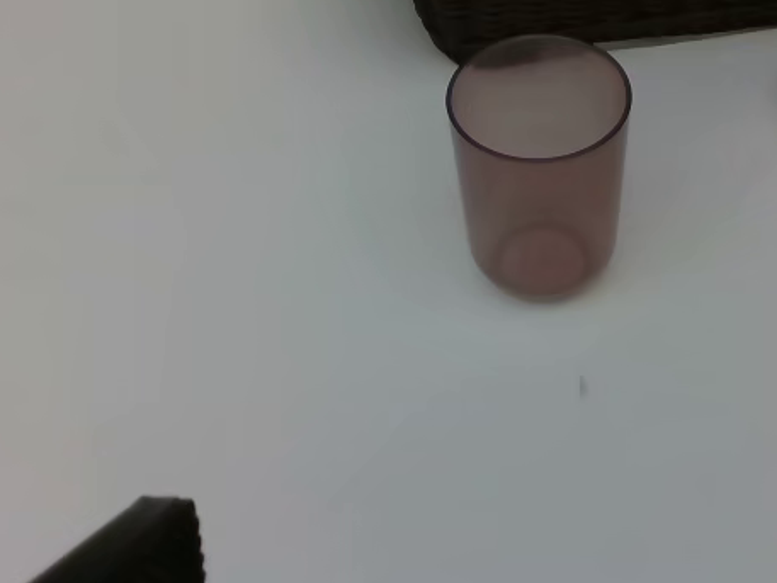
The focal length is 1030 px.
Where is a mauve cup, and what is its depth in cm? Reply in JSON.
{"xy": [538, 106], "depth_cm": 41.0}
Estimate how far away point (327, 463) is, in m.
0.393
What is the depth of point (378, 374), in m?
0.416
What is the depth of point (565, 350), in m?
0.421
